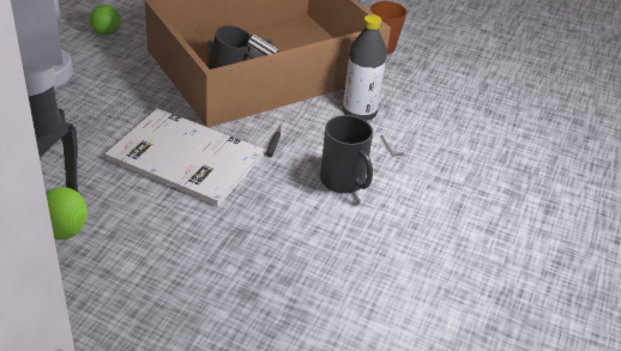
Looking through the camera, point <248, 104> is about 1.47 m away.
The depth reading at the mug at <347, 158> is 1.30 m.
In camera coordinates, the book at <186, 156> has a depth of 1.37 m.
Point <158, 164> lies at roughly 1.35 m from the camera.
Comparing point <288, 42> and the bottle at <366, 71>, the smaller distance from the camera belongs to the bottle at <366, 71>.
